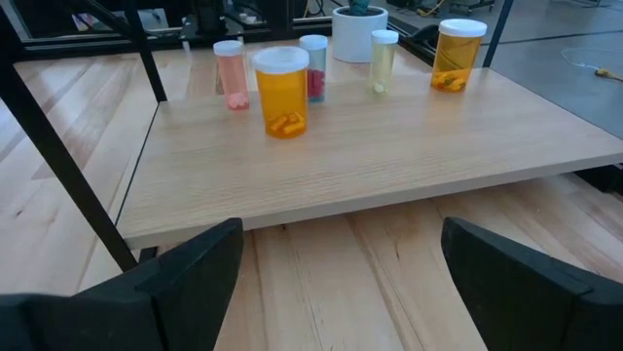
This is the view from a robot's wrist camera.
- Who is nearer to the camera, the point at (334, 67) or the point at (507, 137)?
- Pretty sure it's the point at (507, 137).
- Now determine: the point at (281, 331) or the point at (535, 189), which is farther from the camera?
- The point at (535, 189) is farther.
- Could you tell me how far apart the point at (209, 212) and the point at (300, 139) really are? Use cm.
- About 11.2 centimetres apart.
- What's the depth of the point at (100, 66) in this frame? Use cm.
- Maybe 57.1 centimetres.
